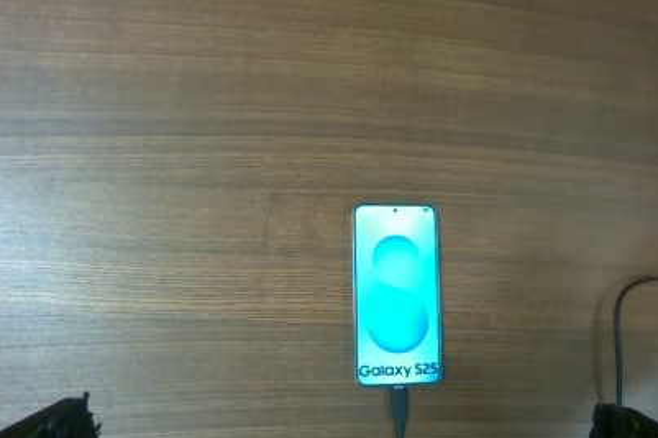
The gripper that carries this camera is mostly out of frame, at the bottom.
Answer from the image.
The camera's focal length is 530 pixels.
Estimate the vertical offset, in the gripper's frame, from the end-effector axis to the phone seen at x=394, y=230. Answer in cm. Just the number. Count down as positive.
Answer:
11.1
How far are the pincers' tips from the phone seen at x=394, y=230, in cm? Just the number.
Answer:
34.6
